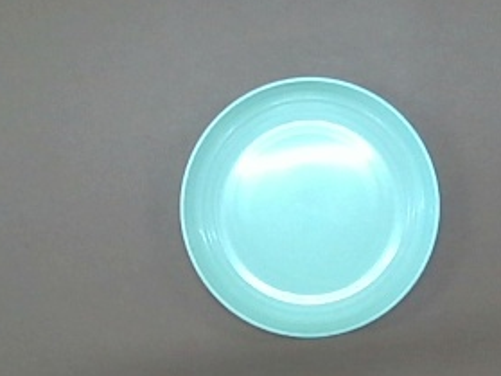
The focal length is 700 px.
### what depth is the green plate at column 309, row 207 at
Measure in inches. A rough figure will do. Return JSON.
{"answer_in": 22}

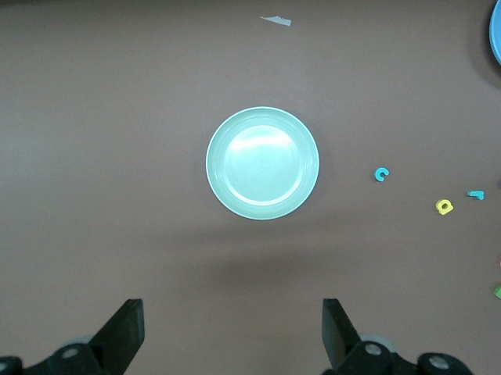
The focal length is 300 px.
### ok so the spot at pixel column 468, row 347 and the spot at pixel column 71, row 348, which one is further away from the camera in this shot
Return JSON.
{"answer": "spot at pixel column 468, row 347"}

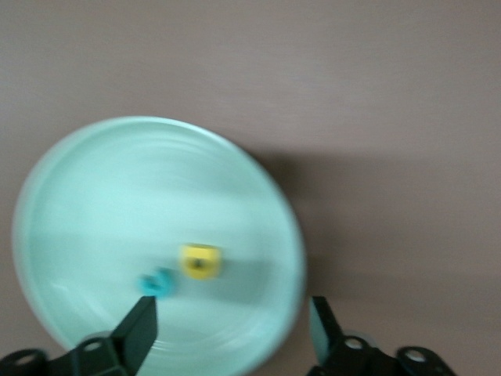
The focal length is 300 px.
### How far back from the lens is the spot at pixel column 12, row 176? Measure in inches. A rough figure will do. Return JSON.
{"answer_in": 9}

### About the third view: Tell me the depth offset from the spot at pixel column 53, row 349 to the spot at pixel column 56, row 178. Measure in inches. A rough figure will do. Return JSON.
{"answer_in": -2}

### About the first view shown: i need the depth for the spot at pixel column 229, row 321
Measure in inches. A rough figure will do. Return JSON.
{"answer_in": 22}

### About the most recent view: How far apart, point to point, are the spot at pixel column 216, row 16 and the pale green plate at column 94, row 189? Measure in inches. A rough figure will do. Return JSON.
{"answer_in": 6}

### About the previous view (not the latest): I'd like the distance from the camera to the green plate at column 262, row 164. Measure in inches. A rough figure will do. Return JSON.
{"answer_in": 22}

